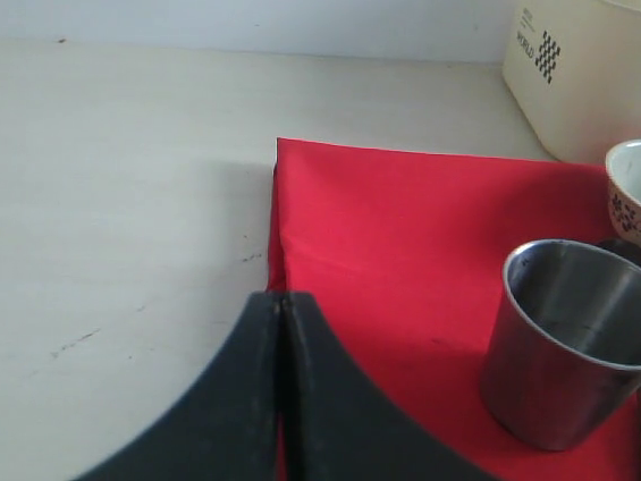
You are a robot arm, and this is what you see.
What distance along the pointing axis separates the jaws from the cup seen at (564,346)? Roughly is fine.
About 9 centimeters.
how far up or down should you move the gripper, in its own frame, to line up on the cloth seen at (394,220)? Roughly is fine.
Down by 10 centimeters.
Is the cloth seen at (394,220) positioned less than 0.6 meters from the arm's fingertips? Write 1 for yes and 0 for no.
1
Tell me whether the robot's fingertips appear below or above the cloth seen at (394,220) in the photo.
Below.
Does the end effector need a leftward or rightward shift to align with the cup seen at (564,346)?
Right!
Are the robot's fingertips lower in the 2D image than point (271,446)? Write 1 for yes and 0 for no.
0.
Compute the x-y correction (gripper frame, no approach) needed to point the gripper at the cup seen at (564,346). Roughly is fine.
Right by 12 centimeters, down by 7 centimeters.
